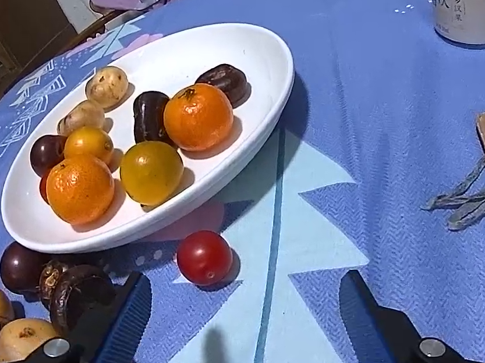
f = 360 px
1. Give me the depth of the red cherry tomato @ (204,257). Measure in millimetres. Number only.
166
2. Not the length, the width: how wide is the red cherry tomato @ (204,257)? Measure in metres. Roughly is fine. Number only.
0.03
